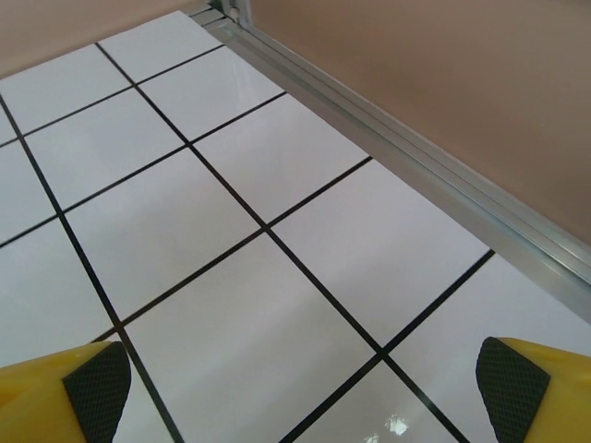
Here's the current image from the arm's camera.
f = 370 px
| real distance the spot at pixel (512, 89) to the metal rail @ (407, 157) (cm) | 7.6 |
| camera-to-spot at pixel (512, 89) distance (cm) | 22.9 |
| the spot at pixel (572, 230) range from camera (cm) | 22.1 |
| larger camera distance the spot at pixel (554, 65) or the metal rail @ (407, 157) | metal rail @ (407, 157) |
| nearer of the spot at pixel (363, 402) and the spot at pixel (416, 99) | spot at pixel (363, 402) |
